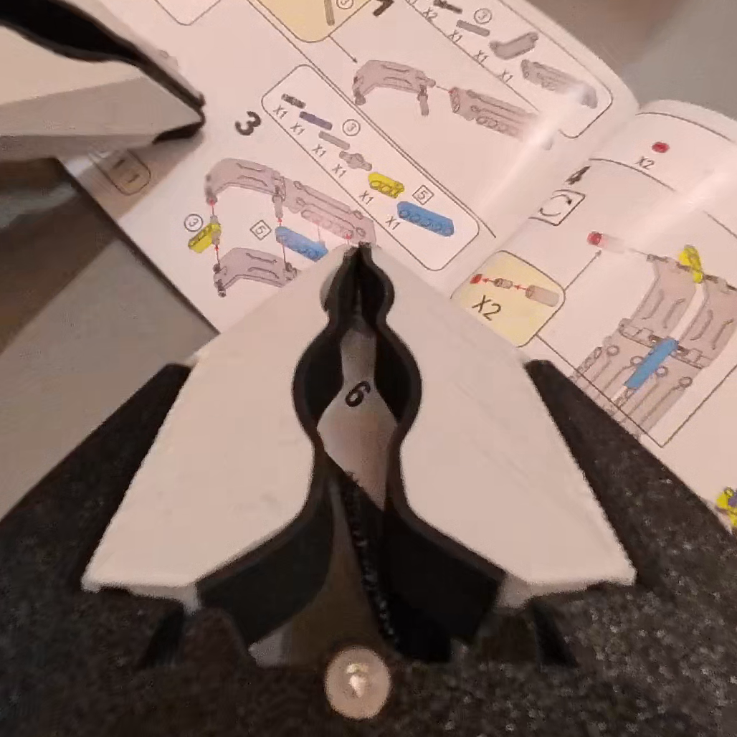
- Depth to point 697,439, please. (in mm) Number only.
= 138
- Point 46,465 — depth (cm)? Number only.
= 15.0
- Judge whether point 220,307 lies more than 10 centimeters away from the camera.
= yes
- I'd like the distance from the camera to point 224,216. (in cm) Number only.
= 15.3
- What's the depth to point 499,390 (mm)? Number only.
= 91
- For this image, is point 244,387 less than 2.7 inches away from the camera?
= no
